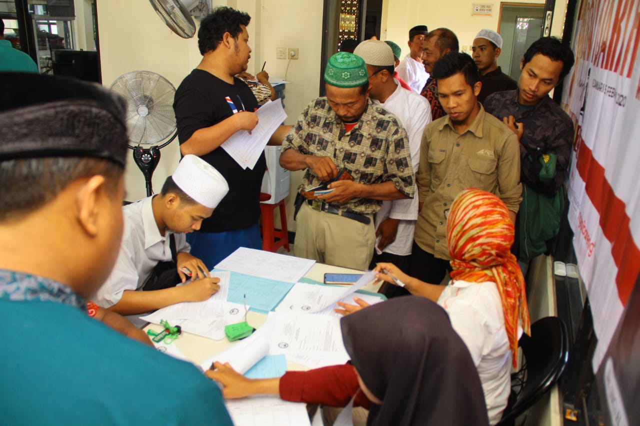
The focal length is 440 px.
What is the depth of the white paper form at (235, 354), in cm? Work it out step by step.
Edges: (203, 370), (267, 333)
Actual size ≈ 20.9 cm
Size in pixels = √((267 - 203)² + (370 - 333)²) = 74 px
Depth = focal length × actual size / size in pixels = 440 × 20.9 / 74 = 124.3 cm
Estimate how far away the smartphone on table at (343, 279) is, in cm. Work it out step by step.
Edges: (323, 276), (361, 276)
Actual size ≈ 14.8 cm
Size in pixels = 361 - 323 = 38 px
Depth = focal length × actual size / size in pixels = 440 × 14.8 / 38 = 171.4 cm
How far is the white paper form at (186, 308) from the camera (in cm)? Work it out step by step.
Edges: (148, 322), (229, 272)
Actual size ≈ 31.9 cm
Size in pixels = √((229 - 148)² + (322 - 272)²) = 95 px
Depth = focal length × actual size / size in pixels = 440 × 31.9 / 95 = 147.7 cm
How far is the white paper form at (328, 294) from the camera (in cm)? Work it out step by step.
Edges: (284, 296), (383, 299)
Actual size ≈ 35.7 cm
Size in pixels = √((383 - 284)² + (299 - 296)²) = 99 px
Depth = focal length × actual size / size in pixels = 440 × 35.7 / 99 = 158.7 cm
